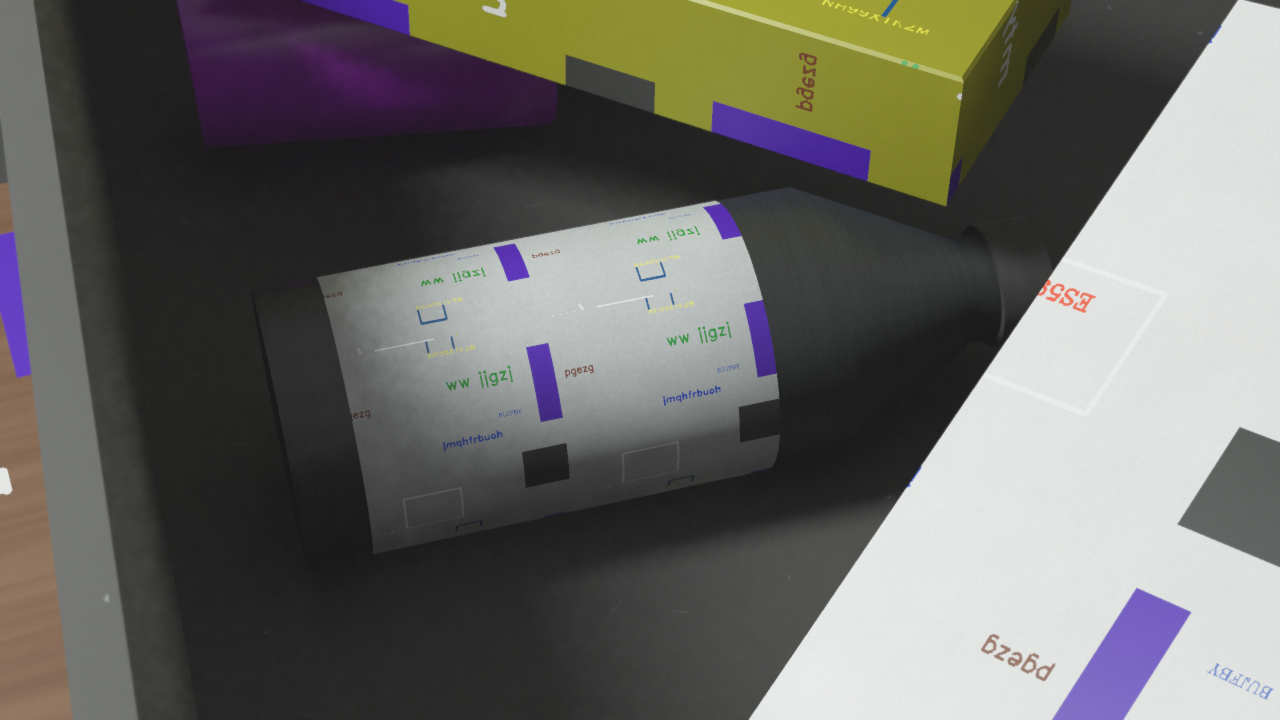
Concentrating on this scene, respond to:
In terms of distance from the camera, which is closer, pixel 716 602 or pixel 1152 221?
pixel 1152 221

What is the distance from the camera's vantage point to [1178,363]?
1.543 feet

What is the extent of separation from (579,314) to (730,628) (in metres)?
0.080

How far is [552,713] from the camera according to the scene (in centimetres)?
52.0

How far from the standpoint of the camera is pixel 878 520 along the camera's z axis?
0.560 metres

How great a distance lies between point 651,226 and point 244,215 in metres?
0.153

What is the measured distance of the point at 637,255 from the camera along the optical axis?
1.745 feet

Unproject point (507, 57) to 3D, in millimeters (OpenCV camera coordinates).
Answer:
(-32, -73, 570)

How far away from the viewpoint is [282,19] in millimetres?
616

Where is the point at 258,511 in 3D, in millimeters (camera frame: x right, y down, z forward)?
(-92, 36, 566)

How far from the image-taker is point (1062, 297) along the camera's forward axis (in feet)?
1.614

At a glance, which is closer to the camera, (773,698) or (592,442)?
(773,698)

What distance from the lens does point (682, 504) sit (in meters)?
0.565

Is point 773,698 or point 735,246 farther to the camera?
point 735,246

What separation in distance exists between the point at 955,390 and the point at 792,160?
99 mm

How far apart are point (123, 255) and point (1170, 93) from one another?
298 mm

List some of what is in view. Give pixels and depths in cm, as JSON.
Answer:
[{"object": "bottle", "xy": [615, 360], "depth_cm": 52.1}]

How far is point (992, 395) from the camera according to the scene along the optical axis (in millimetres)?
486
